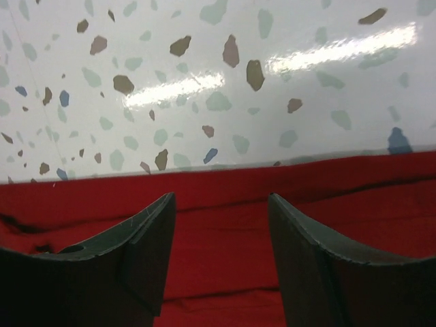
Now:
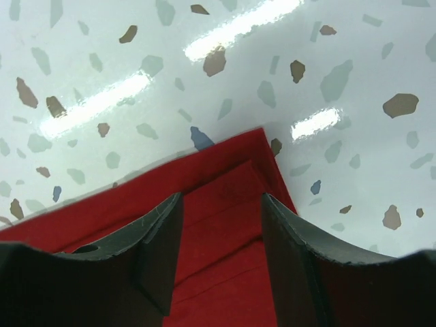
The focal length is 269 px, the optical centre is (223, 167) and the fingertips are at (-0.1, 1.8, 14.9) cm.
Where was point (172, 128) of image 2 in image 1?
[371, 123]
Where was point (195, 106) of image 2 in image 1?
[411, 107]
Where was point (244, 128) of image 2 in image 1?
out of view
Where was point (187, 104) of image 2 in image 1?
[402, 103]
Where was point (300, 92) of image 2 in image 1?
out of view
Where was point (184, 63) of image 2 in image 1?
[422, 59]
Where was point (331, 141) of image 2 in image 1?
out of view
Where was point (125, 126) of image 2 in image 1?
[319, 108]
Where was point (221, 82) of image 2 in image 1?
out of view
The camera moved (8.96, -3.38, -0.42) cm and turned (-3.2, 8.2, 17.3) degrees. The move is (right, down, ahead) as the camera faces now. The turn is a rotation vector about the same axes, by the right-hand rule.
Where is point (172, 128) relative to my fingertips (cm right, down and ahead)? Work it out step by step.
In image 1: (371, 123)
Lens distortion: small
Corrected for the turn = (371, 123) rotated by (3.2, -8.2, -17.3) degrees = (306, 76)
Parallax in x = 306 - 172 = 134 px
Pixels from centre = 306 - 223 = 83 px
Depth = (focal length * move right - pixels from centre * move ahead) / parallax = (269 * 8.96 - 83 * (-0.42)) / 134 = (2410.24 - (-34.86)) / 134 = 2445.1 / 134 = 18.2 cm
Right of the camera = (x - centre x) * depth / focal length = (172 - 223) * 18.2 / 269 = -3.5 cm
Down from the camera = (y - centre y) * depth / focal length = (128 - 167) * 18.2 / 269 = -2.6 cm
Offset = (right, down, depth) - fingertips = (-3.5, -2.6, 18.2) - (-0.1, 1.8, 14.9) = (-3.4, -4.4, 3.3) cm
Is that point where the fingertips would close? no
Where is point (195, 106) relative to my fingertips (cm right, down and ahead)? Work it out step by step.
In image 1: (411, 107)
Lens distortion: small
Corrected for the turn = (411, 107) rotated by (3.2, -8.2, -17.3) degrees = (336, 52)
Parallax in x = 336 - 195 = 141 px
Pixels from centre = 336 - 223 = 113 px
Depth = (focal length * move right - pixels from centre * move ahead) / parallax = (269 * 8.96 - 113 * (-0.42)) / 141 = (2410.24 - (-47.46)) / 141 = 2457.7 / 141 = 17.4 cm
Right of the camera = (x - centre x) * depth / focal length = (195 - 223) * 17.4 / 269 = -1.8 cm
Down from the camera = (y - centre y) * depth / focal length = (106 - 167) * 17.4 / 269 = -3.9 cm
Offset = (right, down, depth) - fingertips = (-1.8, -3.9, 17.4) - (-0.1, 1.8, 14.9) = (-1.7, -5.7, 2.5) cm
Is that point where the fingertips would close? no
